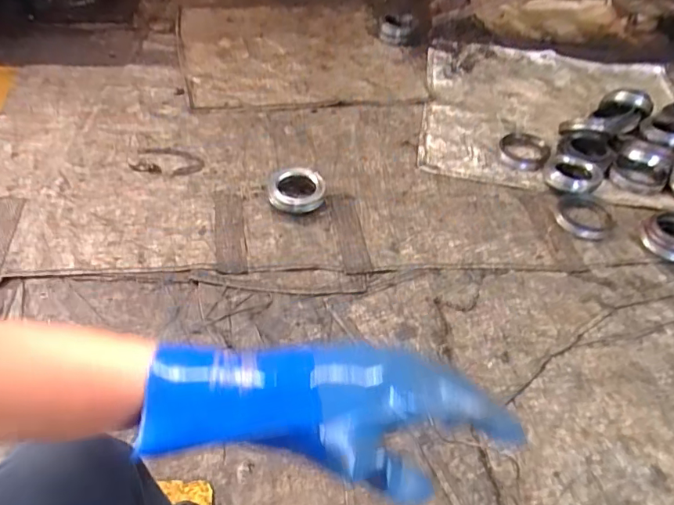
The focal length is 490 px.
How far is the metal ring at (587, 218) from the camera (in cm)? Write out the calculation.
Edges: (555, 219), (613, 219)
Real size ≈ 15.6 cm
Size in the image = 613 − 555 = 58 px
Depth = focal length × real size ÷ size in the image = 490 × 15.6 ÷ 58 = 131.8 cm
